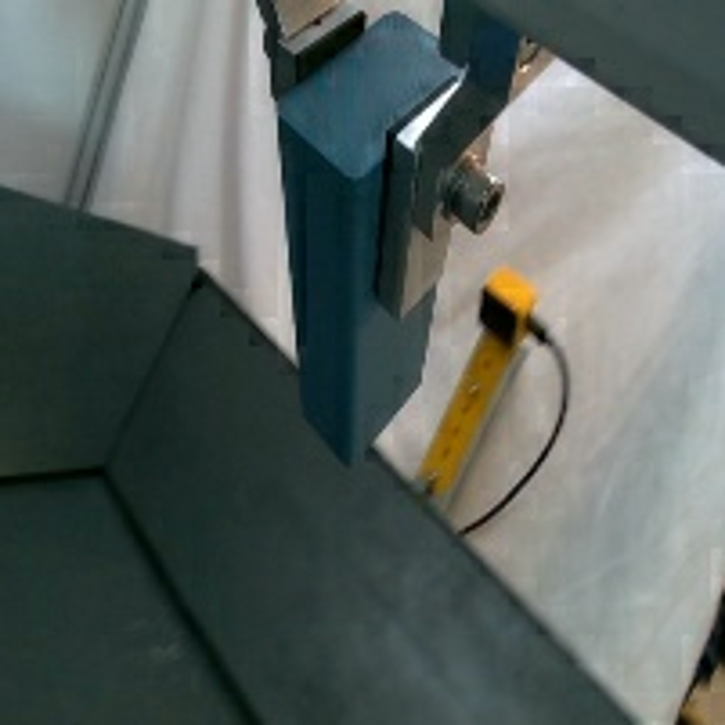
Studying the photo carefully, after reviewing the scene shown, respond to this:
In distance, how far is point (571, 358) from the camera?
576 millimetres

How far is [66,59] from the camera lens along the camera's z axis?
91.0 cm

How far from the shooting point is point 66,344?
1.775 feet

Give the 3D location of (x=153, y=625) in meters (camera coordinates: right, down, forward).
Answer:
(-0.176, 0.166, 0.465)

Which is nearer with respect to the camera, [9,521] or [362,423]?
[362,423]

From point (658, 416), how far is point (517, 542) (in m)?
0.163

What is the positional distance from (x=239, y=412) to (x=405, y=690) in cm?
26.5

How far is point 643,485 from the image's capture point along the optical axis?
47.7 centimetres

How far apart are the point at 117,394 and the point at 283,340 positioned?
0.770 ft

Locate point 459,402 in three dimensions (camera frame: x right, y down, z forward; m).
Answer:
(0.097, 0.030, 0.575)

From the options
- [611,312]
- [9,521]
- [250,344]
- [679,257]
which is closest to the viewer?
[9,521]

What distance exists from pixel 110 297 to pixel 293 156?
53.8 centimetres

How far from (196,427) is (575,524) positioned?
37.4cm

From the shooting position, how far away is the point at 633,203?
1.843 feet

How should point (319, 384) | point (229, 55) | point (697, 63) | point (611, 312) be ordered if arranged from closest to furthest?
point (697, 63) → point (319, 384) → point (611, 312) → point (229, 55)

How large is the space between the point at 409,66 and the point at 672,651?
1.463 feet

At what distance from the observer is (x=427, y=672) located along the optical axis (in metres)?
0.454

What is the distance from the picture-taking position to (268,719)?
44.0 cm

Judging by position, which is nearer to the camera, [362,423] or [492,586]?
[362,423]

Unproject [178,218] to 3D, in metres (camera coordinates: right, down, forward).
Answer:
(-0.291, -0.171, 0.873)

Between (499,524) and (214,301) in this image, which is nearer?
(499,524)

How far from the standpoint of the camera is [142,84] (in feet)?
3.018

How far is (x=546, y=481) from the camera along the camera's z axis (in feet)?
1.859
